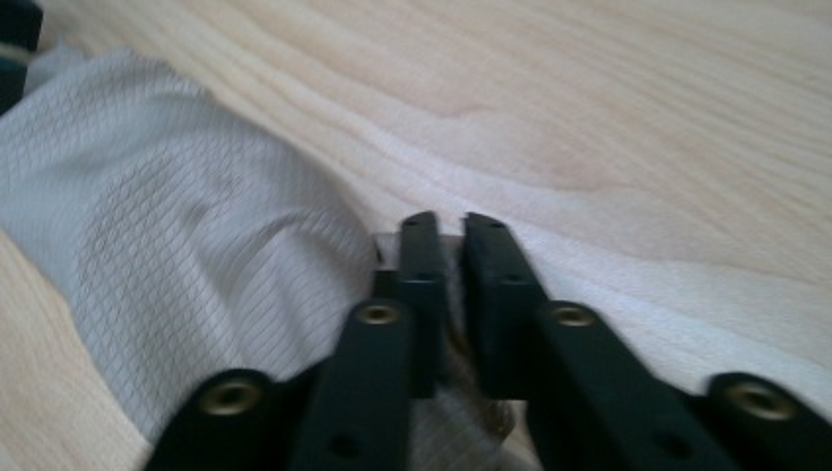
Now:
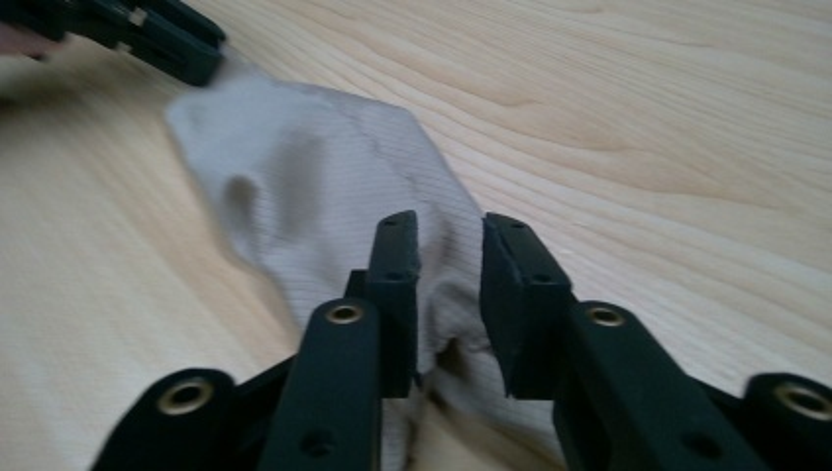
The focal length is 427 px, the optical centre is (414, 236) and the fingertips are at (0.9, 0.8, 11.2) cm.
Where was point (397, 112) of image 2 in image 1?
[281, 142]
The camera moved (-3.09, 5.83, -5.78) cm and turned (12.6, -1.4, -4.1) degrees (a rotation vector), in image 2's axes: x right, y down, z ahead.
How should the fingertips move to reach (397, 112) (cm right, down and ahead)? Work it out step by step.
Match in image 1: (281, 142)
Lens distortion: small
With the camera's turn undone = (281, 142) rotated by (-12.6, 1.4, 4.1) degrees = (299, 229)
Parallax in y = 229 − 112 = 117 px
Pixels from centre = 229 − 236 = -7 px
Depth = (focal length × move down − pixels from centre × move ahead) / parallax = (427 × 5.83 − (-7) × (-5.78)) / 117 = (2489.41 − 40.46) / 117 = 2448.95 / 117 = 20.9 cm
Right of the camera = (x − centre x) × depth / focal length = (397 − 414) × 20.9 / 427 = -0.8 cm
Down from the camera = (y − centre y) × depth / focal length = (112 − 236) × 20.9 / 427 = -6.1 cm
From the fingertips = (right, down, depth) − fingertips = (-0.8, -6.1, 20.9) − (0.9, 0.8, 11.2) = (-1.7, -6.9, 9.7) cm
Between the fingers? no
